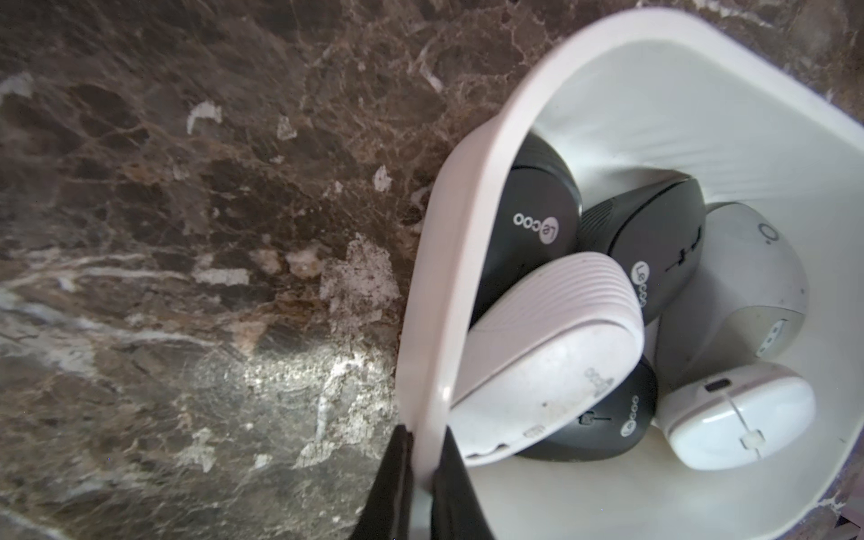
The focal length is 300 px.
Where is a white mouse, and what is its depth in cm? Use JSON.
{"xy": [736, 415], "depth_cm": 12.6}
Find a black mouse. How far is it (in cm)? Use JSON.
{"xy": [646, 226], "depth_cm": 12.4}
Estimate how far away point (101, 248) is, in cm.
9.7
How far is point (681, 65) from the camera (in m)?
0.070
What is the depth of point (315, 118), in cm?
10.8
